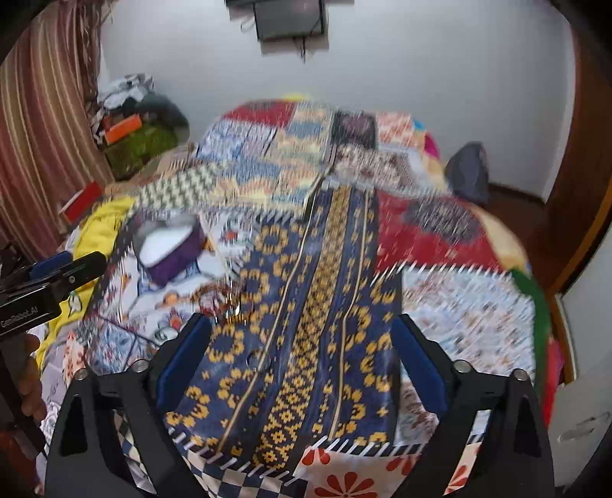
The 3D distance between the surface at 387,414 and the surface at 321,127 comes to 70.9 centimeters.
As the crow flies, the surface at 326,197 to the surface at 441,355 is 25.6 centimeters.
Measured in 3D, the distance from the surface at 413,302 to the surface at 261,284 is 14.9 centimeters.
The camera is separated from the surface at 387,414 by 11.7 centimeters.
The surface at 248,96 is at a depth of 127.4 centimeters.
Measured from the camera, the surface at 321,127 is 63.9 centimeters away.
